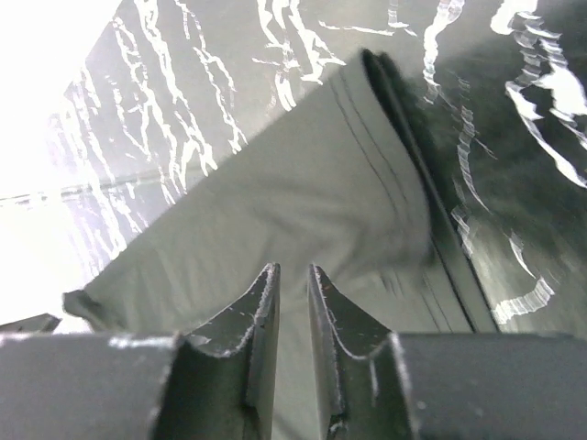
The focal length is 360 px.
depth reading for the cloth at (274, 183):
22.7 centimetres
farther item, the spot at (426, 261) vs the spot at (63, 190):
the spot at (63, 190)
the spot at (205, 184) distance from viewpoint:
27.3 centimetres
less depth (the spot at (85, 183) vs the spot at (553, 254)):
the spot at (553, 254)
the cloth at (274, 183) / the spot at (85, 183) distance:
30.8 centimetres
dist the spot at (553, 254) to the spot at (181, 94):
24.7 centimetres
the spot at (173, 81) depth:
26.3 centimetres
